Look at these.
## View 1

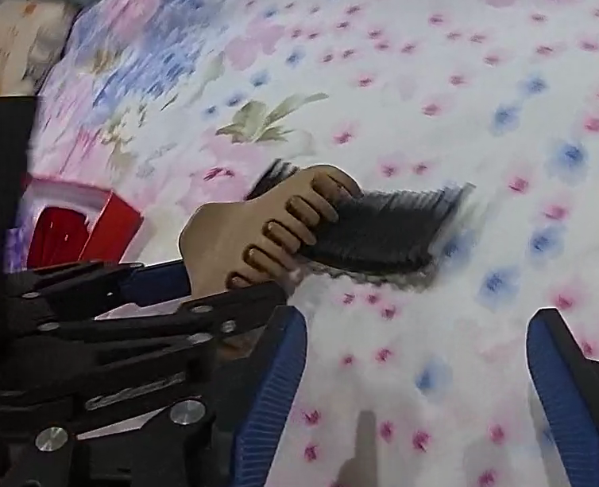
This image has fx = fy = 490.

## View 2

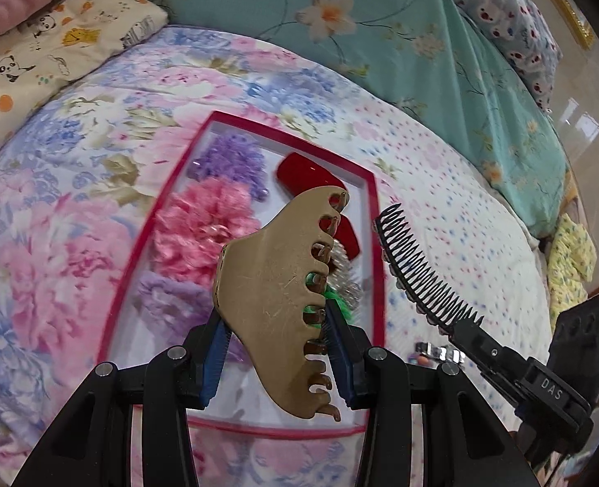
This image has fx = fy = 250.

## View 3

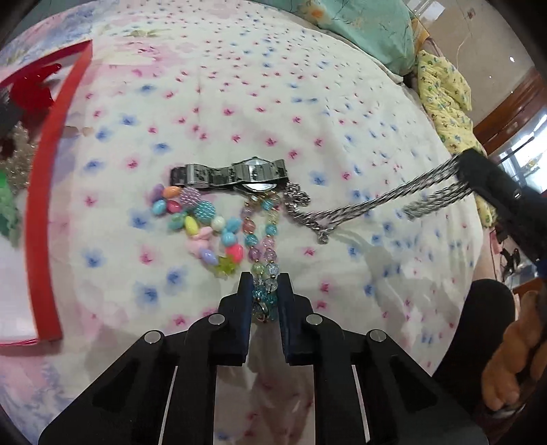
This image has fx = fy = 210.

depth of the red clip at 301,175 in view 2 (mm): 264
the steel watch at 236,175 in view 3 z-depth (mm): 142
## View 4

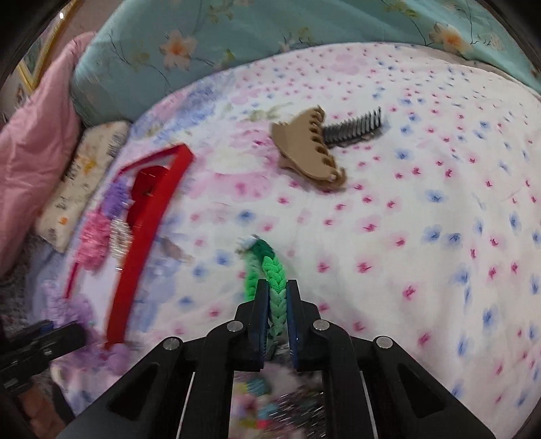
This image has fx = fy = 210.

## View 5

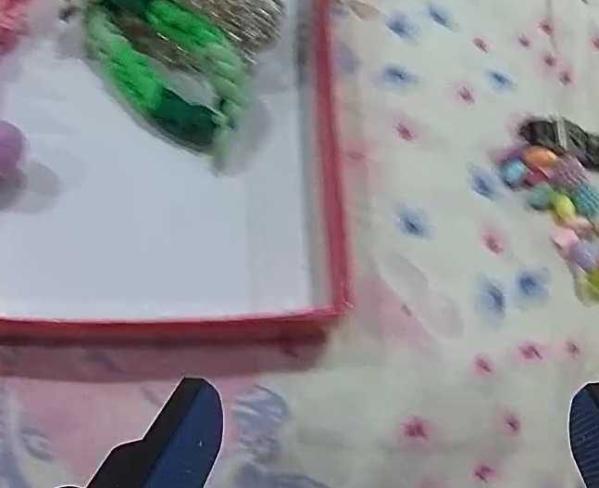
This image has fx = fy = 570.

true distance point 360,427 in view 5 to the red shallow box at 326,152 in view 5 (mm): 83
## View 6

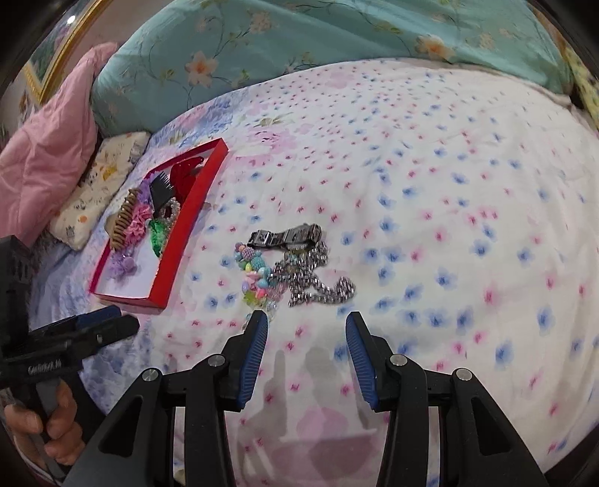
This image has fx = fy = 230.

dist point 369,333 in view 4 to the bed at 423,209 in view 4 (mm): 90
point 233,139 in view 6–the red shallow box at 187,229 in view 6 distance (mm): 220
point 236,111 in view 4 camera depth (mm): 291
